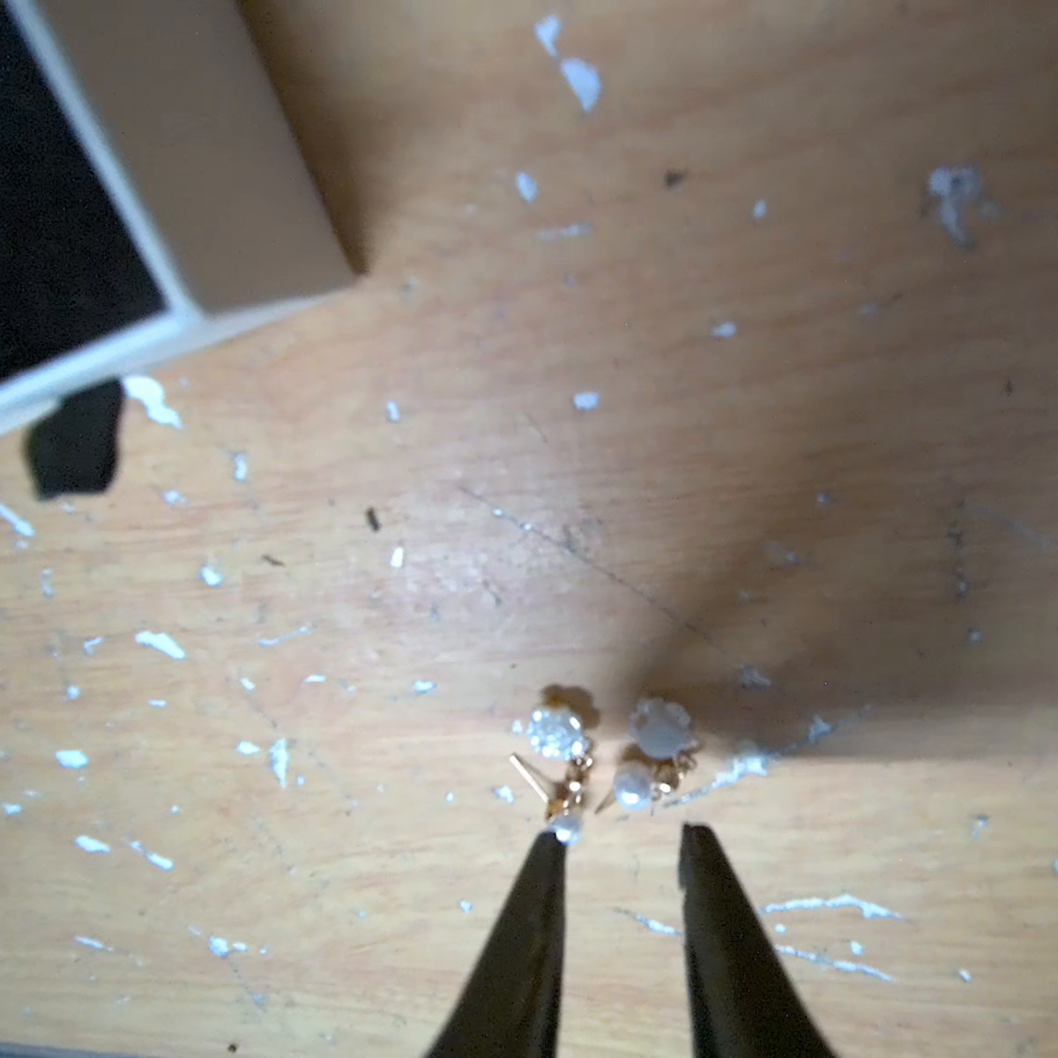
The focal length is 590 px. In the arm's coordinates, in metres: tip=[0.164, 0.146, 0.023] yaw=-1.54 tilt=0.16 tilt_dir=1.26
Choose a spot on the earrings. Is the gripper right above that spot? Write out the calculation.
Earrings: pixel (558, 733)
Where the gripper would land: (619, 783)
Error right in the image ≈ -0.012 m
Error up in the image ≈ 0.009 m
Image right, in the arm's axes = (cos(yaw), sin(yaw)) = (cos(-1.54), sin(-1.54)) = (0.031, -1.000)
Image up, in the arm's axes = (-sin(yaw), cos(yaw)) = (1.000, 0.031)
Move = error right * image right + error up * image up = -0.012 * (0.031, -1.000) + 0.009 * (1.000, 0.031) = (0.009, 0.012) m
Goal = tip + move = (0.164, 0.146) + (0.009, 0.012) = (0.173, 0.158) m
Length of the move = sqrt(0.009^2 + 0.012^2) = 0.015 m
Lined up (within 0.02 m)? 0.015 < 0.02, so yes
